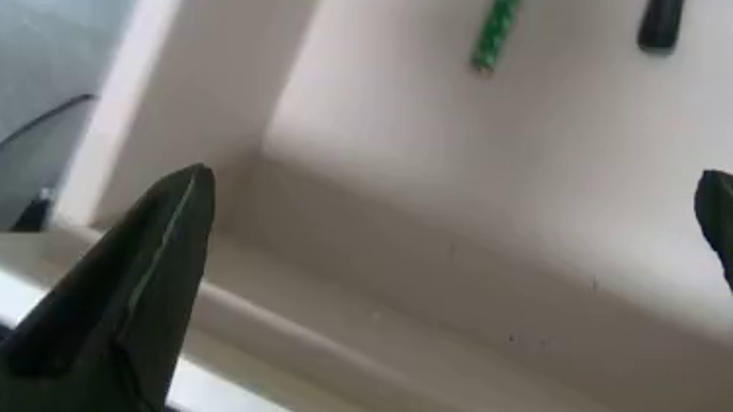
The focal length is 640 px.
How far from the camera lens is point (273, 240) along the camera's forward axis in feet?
1.392

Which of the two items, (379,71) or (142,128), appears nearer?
(142,128)

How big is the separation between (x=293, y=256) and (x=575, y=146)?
195 millimetres

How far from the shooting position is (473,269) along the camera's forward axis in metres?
0.400

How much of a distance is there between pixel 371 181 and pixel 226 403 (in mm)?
202

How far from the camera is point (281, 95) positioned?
1.357 ft

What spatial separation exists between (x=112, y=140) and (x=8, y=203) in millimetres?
426

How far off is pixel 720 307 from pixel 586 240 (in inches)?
3.47

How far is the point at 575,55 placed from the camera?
0.393 metres

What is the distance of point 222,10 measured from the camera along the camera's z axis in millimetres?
314

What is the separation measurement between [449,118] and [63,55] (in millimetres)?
732

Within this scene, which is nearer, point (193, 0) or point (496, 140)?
point (193, 0)

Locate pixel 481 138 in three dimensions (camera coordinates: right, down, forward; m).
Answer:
(0.074, -0.043, 0.404)

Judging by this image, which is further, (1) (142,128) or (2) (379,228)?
(2) (379,228)

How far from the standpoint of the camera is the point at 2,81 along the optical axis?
0.956 m

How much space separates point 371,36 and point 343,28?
0.72 inches

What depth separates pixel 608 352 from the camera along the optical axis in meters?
0.383

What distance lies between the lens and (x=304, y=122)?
41.7cm

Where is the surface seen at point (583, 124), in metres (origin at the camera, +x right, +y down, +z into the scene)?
(0.136, -0.051, 0.391)

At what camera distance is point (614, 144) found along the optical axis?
38.7 cm

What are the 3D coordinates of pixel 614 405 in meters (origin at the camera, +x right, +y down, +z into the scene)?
(0.153, 0.123, 0.382)
